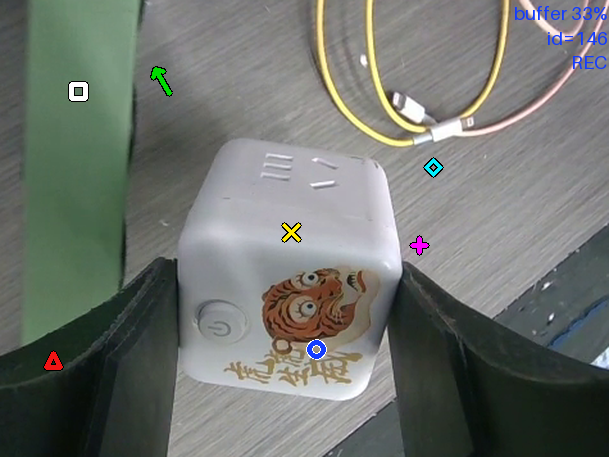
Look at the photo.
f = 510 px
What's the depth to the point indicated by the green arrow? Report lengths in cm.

18.8cm

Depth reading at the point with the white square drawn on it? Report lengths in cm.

13.7cm

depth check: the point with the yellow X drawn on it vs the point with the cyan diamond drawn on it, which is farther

the point with the cyan diamond drawn on it

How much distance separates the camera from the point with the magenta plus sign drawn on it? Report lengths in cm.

27.7cm

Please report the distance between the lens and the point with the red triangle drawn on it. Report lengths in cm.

7.7cm

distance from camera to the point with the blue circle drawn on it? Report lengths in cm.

13.6cm

